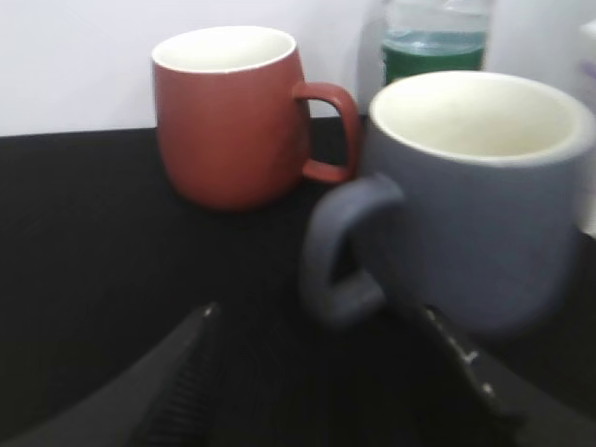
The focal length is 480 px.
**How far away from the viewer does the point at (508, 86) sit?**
184 mm

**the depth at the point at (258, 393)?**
174 mm

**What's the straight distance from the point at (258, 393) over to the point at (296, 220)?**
104 mm

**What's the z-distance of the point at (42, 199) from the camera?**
287 mm

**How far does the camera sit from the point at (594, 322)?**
191 mm

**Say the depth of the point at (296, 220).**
256 mm

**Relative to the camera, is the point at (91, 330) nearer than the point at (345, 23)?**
yes

